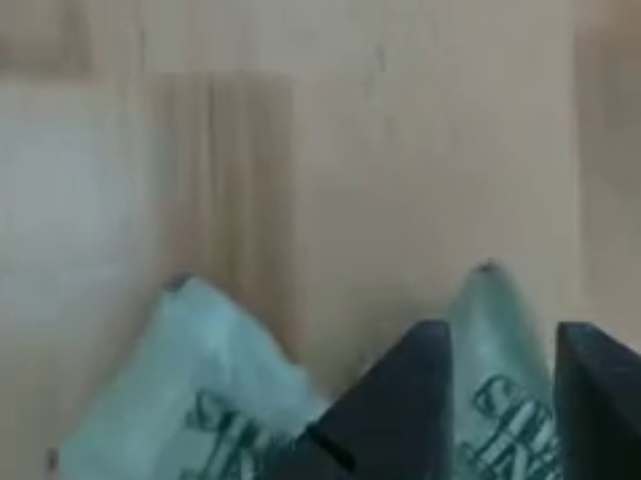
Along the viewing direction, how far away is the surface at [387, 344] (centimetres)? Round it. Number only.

13

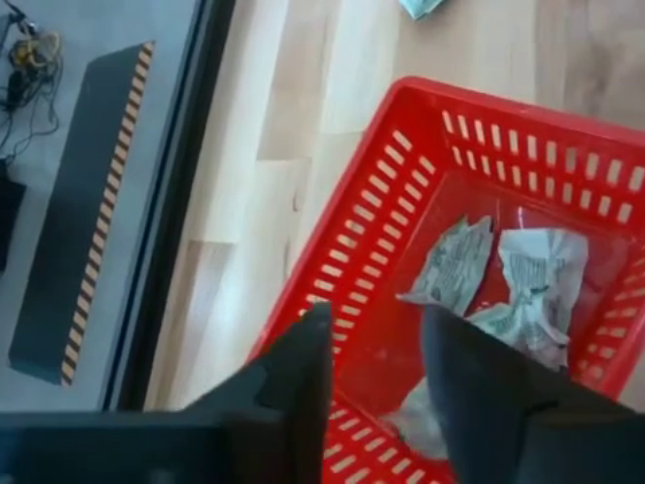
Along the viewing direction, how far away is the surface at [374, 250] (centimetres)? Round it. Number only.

20

